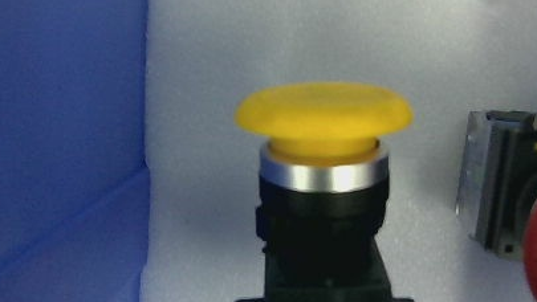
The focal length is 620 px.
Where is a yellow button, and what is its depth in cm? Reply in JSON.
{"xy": [312, 121], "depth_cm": 13.3}
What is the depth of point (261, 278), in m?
0.202
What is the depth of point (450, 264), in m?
0.196
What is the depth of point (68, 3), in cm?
13.9
